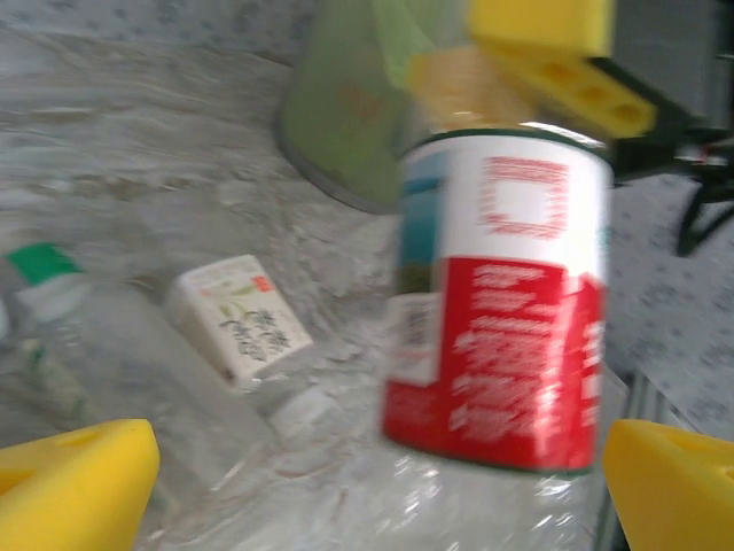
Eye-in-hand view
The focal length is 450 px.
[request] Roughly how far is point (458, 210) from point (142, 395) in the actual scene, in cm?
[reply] approx. 18.4 cm
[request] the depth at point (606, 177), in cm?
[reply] approx. 13.2 cm
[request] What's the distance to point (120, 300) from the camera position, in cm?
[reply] approx. 24.8 cm
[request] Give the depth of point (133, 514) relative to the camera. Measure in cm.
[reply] approx. 8.7 cm
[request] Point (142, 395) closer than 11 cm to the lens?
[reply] no
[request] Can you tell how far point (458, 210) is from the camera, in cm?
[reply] approx. 12.4 cm
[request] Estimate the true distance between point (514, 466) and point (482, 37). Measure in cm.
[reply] approx. 11.4 cm
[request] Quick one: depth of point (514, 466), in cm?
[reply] approx. 10.9 cm
